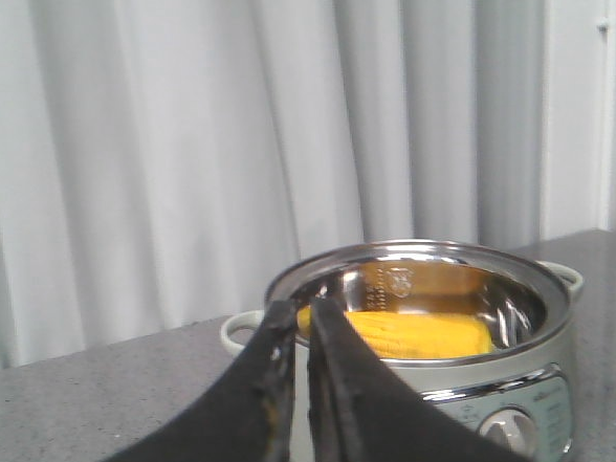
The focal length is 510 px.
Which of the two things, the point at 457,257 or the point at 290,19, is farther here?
the point at 290,19

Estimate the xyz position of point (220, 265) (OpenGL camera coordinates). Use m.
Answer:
(-0.119, -0.047, -0.702)

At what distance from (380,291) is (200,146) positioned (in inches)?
11.53

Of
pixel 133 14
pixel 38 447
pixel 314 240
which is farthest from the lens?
pixel 314 240

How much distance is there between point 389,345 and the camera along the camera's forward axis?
0.46 m

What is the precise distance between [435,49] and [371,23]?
0.395 ft

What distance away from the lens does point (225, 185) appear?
0.66 metres

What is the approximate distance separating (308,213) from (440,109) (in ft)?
0.89

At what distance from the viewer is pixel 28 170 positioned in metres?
0.59

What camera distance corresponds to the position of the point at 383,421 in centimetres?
6.6

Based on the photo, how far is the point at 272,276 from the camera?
730 millimetres

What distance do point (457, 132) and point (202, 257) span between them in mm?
436

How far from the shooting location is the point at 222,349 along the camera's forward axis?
0.65 m

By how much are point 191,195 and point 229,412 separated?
2.024ft

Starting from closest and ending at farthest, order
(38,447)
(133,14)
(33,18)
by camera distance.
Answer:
(38,447) < (33,18) < (133,14)

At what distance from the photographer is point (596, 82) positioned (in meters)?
0.85

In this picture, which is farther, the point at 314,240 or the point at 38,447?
the point at 314,240

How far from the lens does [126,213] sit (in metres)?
0.66

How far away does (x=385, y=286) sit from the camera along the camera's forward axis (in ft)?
1.73

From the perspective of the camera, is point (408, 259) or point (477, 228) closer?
point (408, 259)

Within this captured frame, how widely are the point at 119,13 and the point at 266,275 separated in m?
0.38

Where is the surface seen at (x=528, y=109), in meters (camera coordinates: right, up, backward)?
(0.357, 0.197, -0.844)

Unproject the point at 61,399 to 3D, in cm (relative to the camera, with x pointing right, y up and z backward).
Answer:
(-26.9, -18.4, -57.1)
